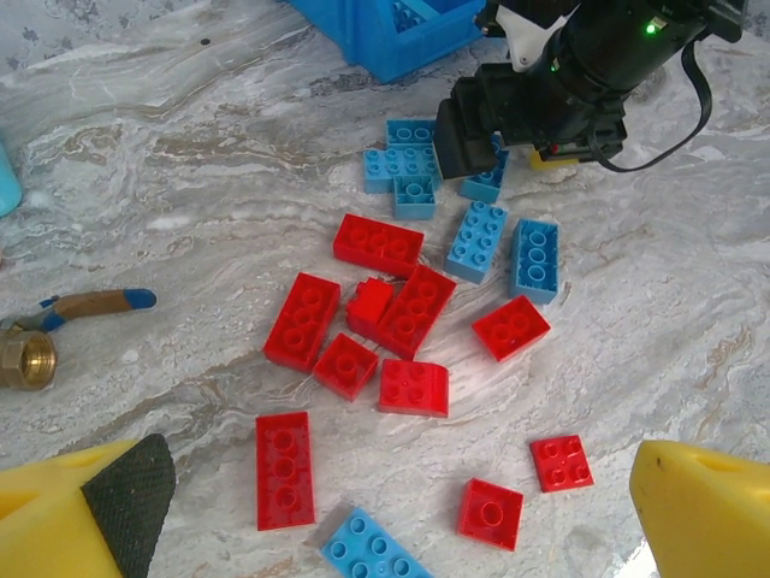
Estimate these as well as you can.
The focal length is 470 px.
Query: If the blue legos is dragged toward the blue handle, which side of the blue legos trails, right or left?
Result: right
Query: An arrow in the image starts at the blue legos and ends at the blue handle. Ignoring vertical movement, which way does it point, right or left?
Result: left
